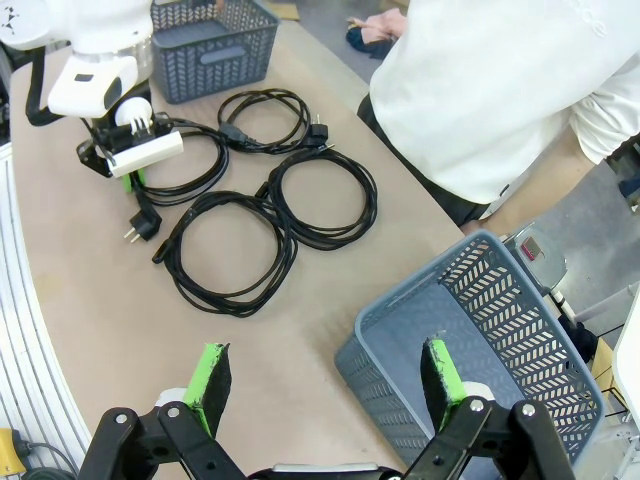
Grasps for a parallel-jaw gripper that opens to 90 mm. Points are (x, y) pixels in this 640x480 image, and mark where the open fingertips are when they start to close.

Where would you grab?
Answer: [[140, 259], [192, 242]]

